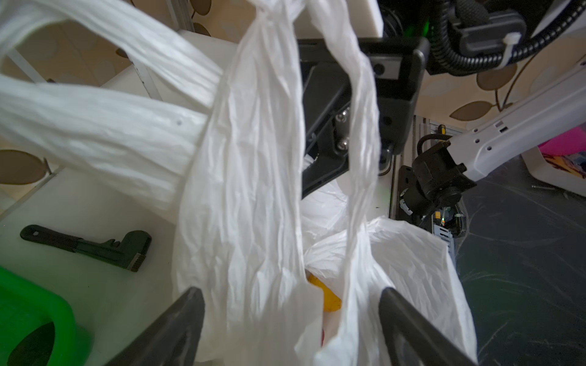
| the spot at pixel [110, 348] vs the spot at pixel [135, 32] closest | spot at pixel [135, 32] |
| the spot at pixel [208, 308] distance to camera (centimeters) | 9.8 |
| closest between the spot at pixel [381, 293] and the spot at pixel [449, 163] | spot at pixel [381, 293] |
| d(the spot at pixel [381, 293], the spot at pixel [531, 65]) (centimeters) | 68.2 |
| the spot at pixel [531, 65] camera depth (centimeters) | 45.6 |
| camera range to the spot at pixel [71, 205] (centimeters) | 40.4 |
